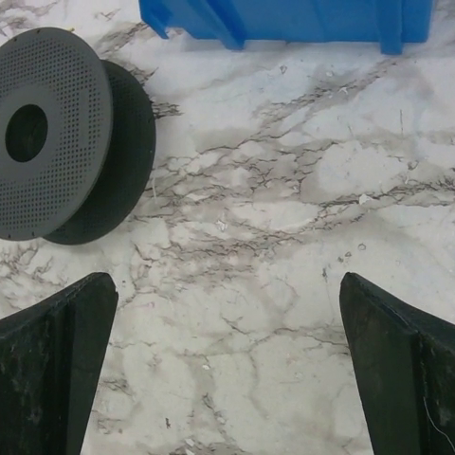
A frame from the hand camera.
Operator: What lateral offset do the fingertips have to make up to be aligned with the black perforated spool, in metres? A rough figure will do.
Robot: 0.16m left
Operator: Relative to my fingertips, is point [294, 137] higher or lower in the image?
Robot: higher
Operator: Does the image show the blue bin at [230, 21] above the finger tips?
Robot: yes
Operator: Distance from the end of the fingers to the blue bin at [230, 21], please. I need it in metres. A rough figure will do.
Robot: 0.26m
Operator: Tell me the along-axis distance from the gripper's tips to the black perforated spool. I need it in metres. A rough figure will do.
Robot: 0.21m
